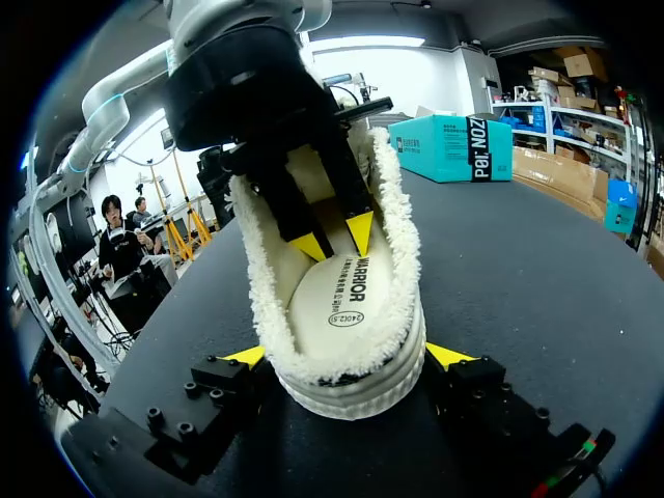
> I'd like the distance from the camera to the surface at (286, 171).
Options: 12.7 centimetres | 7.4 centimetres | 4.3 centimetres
12.7 centimetres
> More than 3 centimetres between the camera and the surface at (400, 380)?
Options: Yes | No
Yes
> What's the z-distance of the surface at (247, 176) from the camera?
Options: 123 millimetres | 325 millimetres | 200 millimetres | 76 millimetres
123 millimetres
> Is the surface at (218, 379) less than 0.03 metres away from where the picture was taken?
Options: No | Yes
No
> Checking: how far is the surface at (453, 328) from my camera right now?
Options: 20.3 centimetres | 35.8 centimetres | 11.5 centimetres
11.5 centimetres
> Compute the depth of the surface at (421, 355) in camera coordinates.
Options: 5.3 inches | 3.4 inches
3.4 inches
